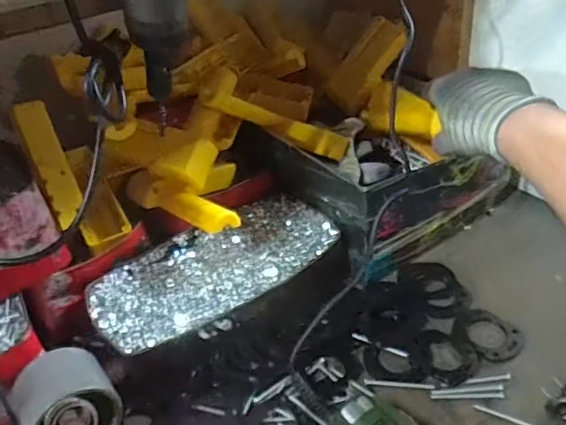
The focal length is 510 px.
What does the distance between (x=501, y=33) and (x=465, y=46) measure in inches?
1.65

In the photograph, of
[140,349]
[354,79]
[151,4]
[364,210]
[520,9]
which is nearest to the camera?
[151,4]

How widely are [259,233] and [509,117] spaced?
0.26 meters

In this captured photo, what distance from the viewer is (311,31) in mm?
669

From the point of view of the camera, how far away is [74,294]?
480 millimetres

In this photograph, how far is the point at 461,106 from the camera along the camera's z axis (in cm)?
44.1

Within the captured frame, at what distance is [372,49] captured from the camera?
58.5 centimetres

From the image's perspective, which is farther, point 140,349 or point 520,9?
point 520,9

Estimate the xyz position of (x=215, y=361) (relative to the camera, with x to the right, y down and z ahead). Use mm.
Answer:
(-58, 128, 436)

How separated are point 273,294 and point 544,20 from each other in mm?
384

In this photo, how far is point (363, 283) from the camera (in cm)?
51.4

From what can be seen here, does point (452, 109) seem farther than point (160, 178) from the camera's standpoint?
No

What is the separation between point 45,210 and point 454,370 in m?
0.37

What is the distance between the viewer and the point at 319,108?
0.67 metres

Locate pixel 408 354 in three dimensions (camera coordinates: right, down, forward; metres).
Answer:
(0.110, 0.124, 0.445)

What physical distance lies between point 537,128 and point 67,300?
42.4 centimetres

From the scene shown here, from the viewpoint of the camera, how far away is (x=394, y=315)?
0.48 metres

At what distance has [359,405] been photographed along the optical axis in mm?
369

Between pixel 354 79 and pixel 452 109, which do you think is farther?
pixel 354 79

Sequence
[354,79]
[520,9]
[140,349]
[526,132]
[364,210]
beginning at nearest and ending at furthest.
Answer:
[526,132], [140,349], [364,210], [520,9], [354,79]

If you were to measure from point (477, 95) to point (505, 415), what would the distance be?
0.854 ft

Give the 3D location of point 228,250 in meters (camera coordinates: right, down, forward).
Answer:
(-0.055, 0.038, 0.505)

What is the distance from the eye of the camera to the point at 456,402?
1.342 ft
